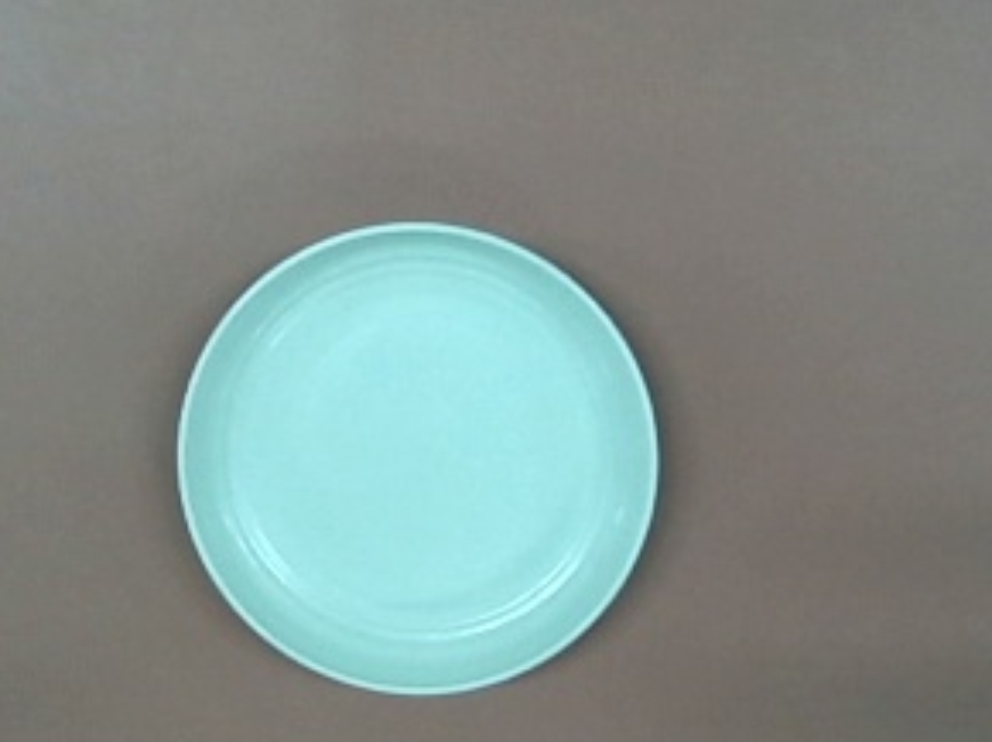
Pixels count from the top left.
The width of the green plate @ (x=415, y=442) is 19.8 centimeters.
The green plate @ (x=415, y=442) appears at a camera distance of 56.8 centimeters.
